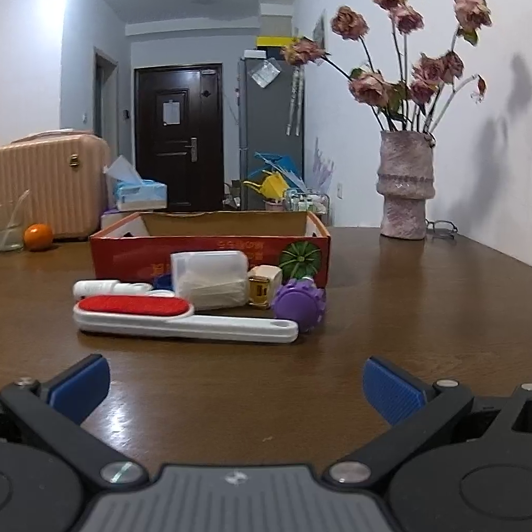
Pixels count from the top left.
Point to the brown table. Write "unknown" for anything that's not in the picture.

column 445, row 307

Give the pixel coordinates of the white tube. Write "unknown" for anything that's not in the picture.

column 111, row 287

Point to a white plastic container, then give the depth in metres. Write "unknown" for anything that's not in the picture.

column 211, row 279, 0.431 metres

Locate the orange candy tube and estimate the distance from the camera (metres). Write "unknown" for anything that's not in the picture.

unknown

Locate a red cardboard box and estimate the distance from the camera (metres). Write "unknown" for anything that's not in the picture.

column 153, row 249, 0.510 metres

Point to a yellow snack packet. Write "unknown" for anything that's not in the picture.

unknown

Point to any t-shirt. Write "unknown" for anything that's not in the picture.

unknown

